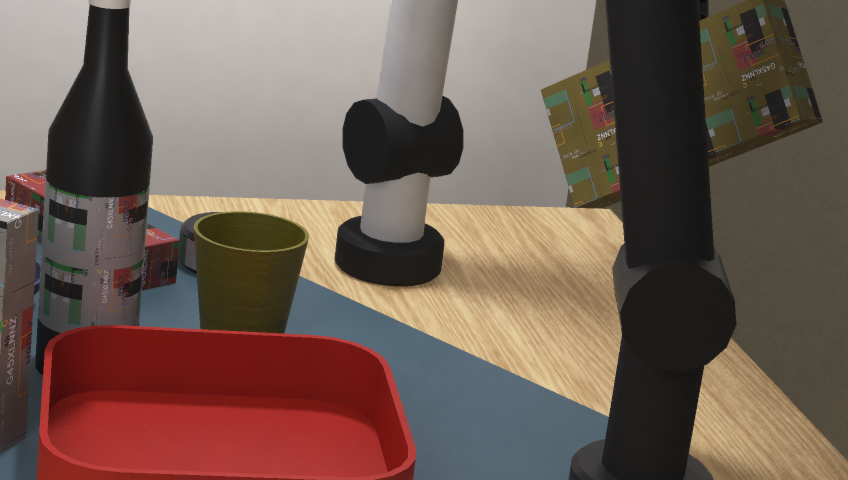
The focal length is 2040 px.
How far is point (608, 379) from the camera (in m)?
1.654
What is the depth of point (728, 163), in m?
4.421
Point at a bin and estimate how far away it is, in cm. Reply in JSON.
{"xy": [218, 407], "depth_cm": 151.0}
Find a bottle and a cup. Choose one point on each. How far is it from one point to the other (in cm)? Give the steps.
Bottle: at (95, 190), depth ≈ 147.1 cm
Cup: at (247, 275), depth ≈ 156.7 cm
Offset across the image ≈ 11.9 cm
Depth offset = 156.7 - 147.1 = 9.6 cm
Straight-line distance = √(offset across the image² + depth offset²) = √(11.9² + 9.6²) = 15.3 cm
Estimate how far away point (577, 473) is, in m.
1.410
